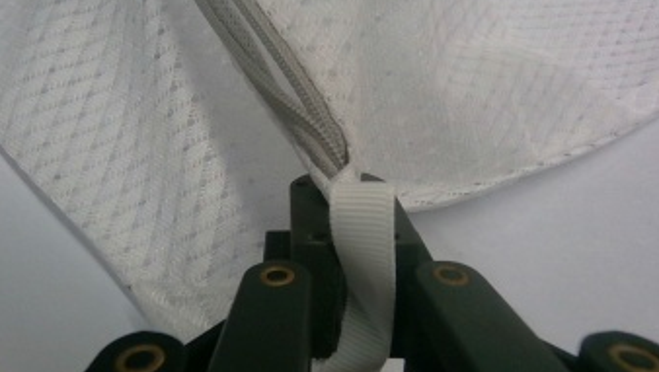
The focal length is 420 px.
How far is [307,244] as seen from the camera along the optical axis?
3.11 inches

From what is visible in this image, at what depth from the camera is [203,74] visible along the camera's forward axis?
13.8 centimetres

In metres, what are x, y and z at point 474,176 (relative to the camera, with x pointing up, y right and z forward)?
(0.003, 0.051, 0.154)

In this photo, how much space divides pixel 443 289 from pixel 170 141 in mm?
96

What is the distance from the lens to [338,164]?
9.9 cm

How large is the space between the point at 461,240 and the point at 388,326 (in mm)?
76

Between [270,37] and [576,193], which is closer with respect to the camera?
[270,37]

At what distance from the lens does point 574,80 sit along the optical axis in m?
0.18

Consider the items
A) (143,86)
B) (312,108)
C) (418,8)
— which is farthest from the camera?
(418,8)

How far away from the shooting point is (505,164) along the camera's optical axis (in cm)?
15.8

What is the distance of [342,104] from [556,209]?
3.31 inches

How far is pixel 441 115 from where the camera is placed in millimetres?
159

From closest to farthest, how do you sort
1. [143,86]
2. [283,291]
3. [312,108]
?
[283,291], [312,108], [143,86]

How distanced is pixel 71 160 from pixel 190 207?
0.04 m

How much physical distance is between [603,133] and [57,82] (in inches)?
7.80

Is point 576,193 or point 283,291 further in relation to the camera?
point 576,193

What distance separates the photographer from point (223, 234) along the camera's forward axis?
0.12 m

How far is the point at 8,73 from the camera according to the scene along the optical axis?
0.14m

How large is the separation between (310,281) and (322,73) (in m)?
0.11

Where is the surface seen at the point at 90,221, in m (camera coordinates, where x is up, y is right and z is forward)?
(-0.011, -0.072, 0.122)

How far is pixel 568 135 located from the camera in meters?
0.17

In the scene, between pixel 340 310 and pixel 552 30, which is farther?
pixel 552 30

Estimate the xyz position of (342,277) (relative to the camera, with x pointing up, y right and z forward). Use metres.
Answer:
(-0.017, 0.002, 0.080)
